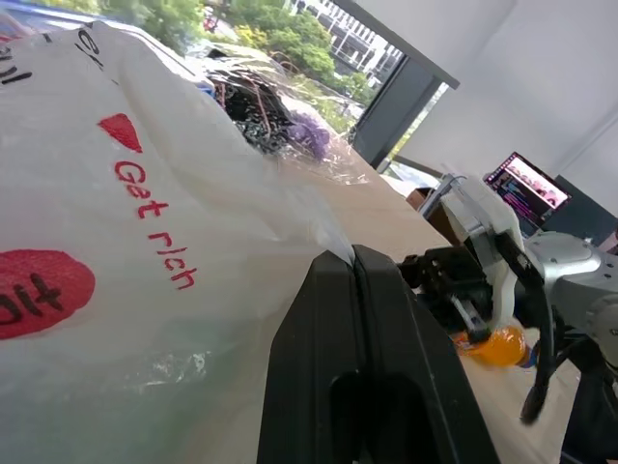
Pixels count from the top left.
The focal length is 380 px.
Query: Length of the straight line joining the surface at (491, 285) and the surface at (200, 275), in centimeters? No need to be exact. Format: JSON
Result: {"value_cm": 22}
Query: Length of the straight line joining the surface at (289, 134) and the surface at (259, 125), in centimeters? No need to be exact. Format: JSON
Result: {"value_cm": 6}
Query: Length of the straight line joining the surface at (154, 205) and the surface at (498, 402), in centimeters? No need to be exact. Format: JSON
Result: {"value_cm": 41}
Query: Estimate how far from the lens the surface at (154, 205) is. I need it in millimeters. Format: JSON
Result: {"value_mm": 99}
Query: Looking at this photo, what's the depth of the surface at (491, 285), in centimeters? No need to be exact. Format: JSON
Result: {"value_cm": 25}
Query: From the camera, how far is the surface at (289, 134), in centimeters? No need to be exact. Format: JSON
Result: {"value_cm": 56}
